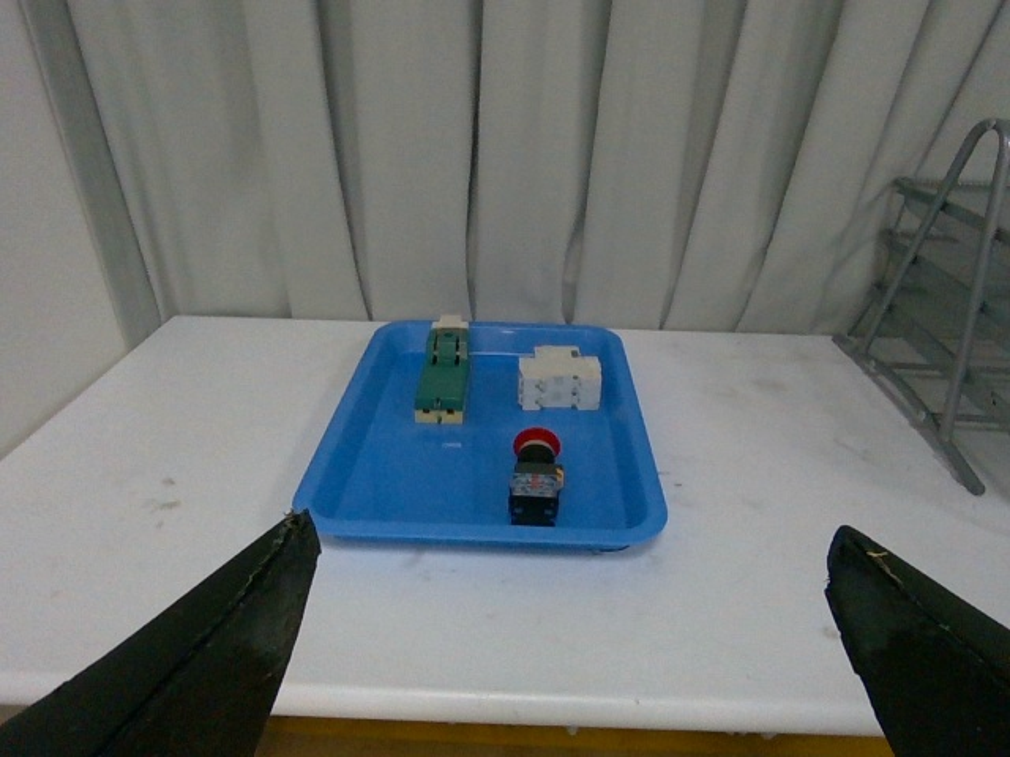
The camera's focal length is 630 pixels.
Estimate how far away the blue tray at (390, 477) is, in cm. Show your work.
True size: about 26.2 cm
Edge pixels: (327, 427), (647, 440)
Size in pixels = sqrt((647 - 327)^2 + (440 - 427)^2) = 320 px
Depth = focal length * true size / size in pixels = 630 * 26.2 / 320 = 51.6 cm
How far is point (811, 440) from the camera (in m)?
0.57
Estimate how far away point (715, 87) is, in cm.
59.7
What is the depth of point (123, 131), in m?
0.64
